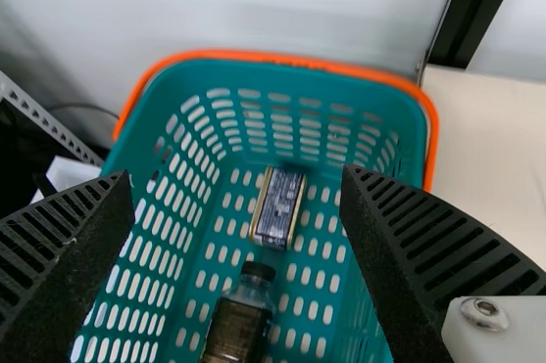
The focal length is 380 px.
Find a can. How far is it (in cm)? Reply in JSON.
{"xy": [278, 206], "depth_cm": 46.5}
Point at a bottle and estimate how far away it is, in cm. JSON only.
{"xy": [230, 355], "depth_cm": 38.2}
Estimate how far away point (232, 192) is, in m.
0.532
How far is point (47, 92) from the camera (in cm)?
89.2
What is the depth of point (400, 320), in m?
0.088
